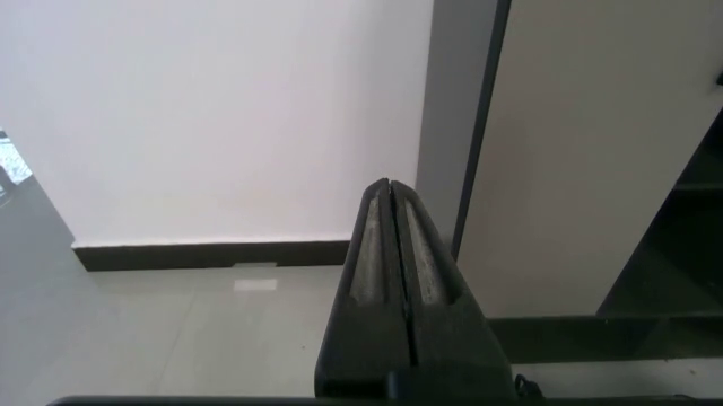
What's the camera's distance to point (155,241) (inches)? 24.8
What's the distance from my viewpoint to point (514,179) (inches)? 13.3
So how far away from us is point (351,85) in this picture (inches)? 19.8
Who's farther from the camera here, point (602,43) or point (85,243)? point (85,243)
